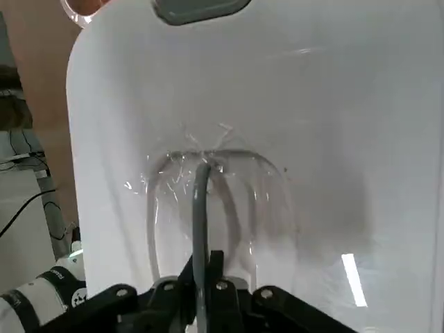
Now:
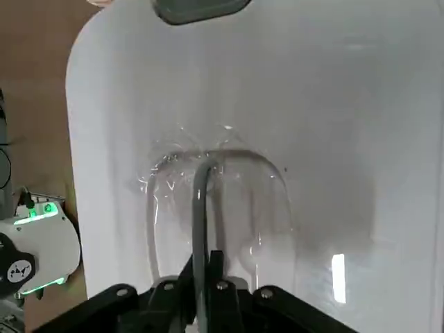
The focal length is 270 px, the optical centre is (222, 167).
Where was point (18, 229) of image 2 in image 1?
[74, 260]
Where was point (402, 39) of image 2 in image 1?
out of view
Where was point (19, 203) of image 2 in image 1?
[72, 240]
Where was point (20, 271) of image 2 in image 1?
[82, 299]
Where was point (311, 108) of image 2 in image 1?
[295, 34]
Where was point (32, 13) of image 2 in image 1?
[51, 68]
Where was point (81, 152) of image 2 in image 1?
[97, 148]
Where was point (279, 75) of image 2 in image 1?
[256, 13]
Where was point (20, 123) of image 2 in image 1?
[60, 167]
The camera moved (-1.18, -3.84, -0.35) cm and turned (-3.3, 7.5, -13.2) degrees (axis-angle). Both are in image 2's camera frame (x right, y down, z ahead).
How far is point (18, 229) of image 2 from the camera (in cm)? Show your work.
Match in image 1: (74, 260)
Lens distortion: small
Corrected for the turn = (74, 260) rotated by (3.3, -7.5, 13.2) degrees = (10, 208)
Disparity in y = 208 - 229 = -21 px
Pixels from centre = 208 - 167 = 41 px
Depth = (focal length · move down - pixels from centre · move ahead) / disparity = (270 · (-3.84) - 41 · (-0.35)) / (-21) = (-1036.8 - (-14.35)) / (-21) = -1022.45 / (-21) = 48.7 cm
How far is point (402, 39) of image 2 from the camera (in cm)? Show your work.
Match in image 1: out of view, so can't triangulate
Estimated depth ≈ 12.9 cm
